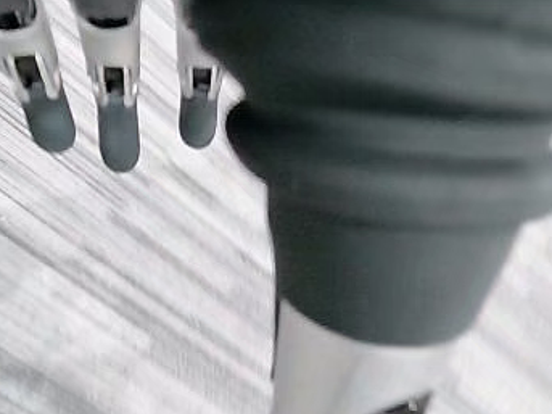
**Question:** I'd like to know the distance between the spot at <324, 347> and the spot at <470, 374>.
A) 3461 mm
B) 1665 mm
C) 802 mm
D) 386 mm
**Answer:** C

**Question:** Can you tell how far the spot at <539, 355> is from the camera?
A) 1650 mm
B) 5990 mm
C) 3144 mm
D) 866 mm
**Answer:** D

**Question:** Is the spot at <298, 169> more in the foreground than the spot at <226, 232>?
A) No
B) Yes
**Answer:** B

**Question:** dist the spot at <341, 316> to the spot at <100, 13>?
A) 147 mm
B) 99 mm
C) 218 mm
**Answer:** B

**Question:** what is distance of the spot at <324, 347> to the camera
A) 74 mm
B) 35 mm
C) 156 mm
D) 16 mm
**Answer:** A

